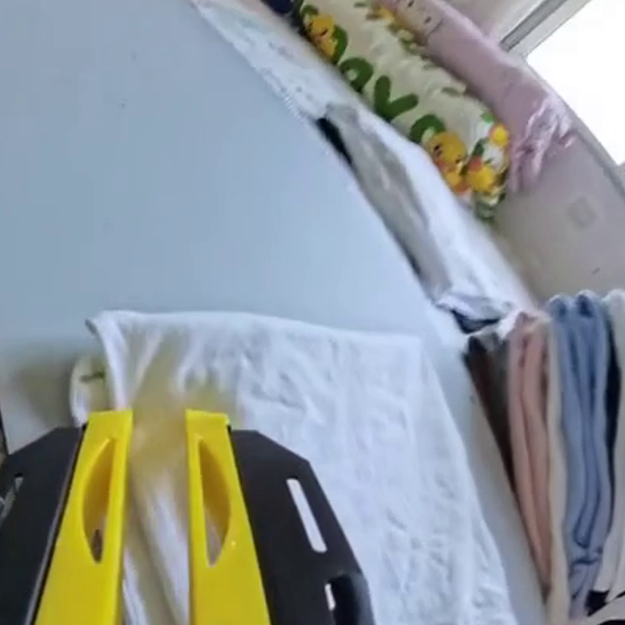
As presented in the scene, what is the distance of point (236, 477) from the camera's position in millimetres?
90

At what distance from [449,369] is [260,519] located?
1.379ft

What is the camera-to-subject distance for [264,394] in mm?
215

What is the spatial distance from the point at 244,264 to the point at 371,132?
19.09 inches

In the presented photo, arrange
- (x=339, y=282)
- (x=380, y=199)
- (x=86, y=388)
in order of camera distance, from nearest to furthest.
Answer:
(x=86, y=388)
(x=339, y=282)
(x=380, y=199)

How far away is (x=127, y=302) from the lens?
202 millimetres

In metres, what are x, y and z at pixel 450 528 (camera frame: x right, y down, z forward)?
(0.099, 0.133, 0.267)

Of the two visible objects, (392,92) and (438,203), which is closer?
(438,203)

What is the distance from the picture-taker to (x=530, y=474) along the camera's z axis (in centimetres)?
47.1

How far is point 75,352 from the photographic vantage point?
0.540 ft

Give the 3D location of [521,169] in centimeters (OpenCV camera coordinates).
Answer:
(75.2, -51.0, 150.0)

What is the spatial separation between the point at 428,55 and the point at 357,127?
38.45 inches

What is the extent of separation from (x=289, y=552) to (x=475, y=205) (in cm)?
157.1

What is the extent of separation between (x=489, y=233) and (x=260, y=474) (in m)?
1.61

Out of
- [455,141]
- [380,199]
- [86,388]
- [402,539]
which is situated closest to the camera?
[86,388]

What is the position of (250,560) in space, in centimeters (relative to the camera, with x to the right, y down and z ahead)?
(-0.9, 4.4, 7.1)

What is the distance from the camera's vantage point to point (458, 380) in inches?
18.86

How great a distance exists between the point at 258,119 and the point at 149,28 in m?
0.20

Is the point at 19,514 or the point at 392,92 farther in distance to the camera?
the point at 392,92

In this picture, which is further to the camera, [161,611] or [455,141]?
[455,141]

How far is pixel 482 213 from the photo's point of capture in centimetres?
152.6

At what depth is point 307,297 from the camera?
0.32m

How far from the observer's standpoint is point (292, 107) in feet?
2.15
